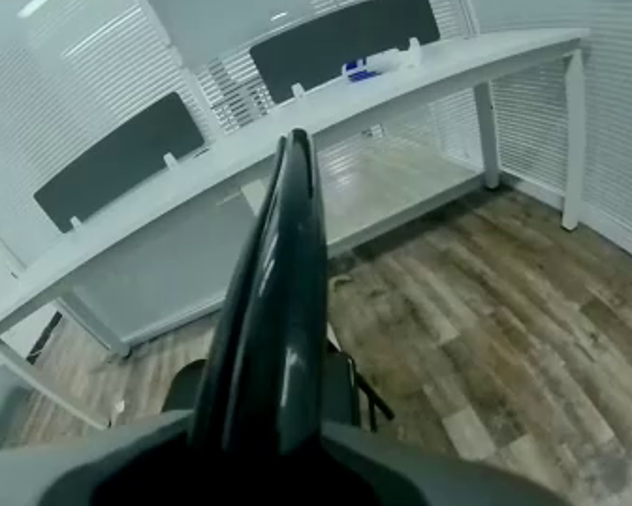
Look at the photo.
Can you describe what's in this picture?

A tilted view past a shiny black gripper shows a long white table with dark panels along it, window blinds behind and a wood-look floor below.

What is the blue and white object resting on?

It is on top of the long white table.

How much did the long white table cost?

Can't tell from the photo.

Depth of the spot at pixel (345, 328) from the viewer?

42.3 inches.

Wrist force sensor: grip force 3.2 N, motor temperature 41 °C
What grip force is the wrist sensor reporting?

3.2 N

30 inches — is the point at (345, 42) closer than that to the camera?

No.

